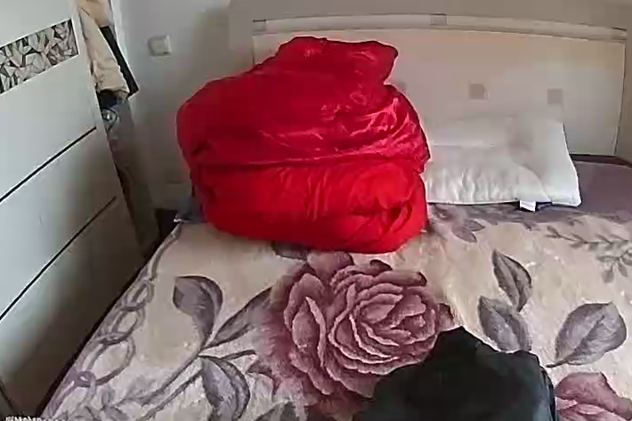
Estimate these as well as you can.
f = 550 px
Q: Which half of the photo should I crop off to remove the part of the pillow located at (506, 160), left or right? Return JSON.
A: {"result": "right"}
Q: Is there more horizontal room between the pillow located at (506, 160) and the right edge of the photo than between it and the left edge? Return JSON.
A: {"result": "no"}
